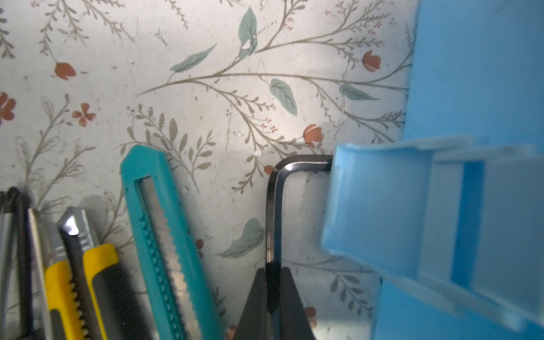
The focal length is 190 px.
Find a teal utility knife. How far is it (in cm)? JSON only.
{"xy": [186, 315], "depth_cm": 10.2}
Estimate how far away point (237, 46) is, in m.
0.11
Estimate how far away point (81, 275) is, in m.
0.10
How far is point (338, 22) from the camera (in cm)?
11.1
